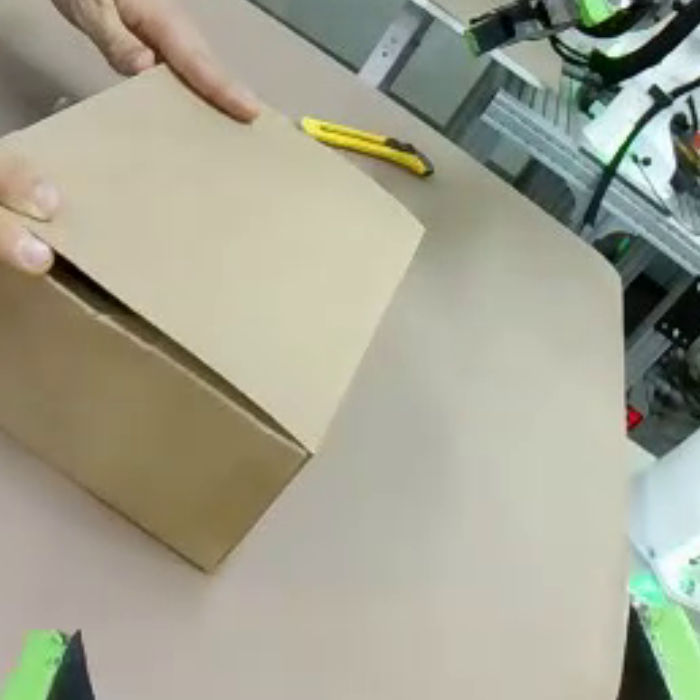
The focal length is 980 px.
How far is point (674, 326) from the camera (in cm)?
191.7
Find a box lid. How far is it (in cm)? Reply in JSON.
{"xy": [256, 245], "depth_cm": 45.2}
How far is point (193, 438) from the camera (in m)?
0.382
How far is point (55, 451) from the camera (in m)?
0.411
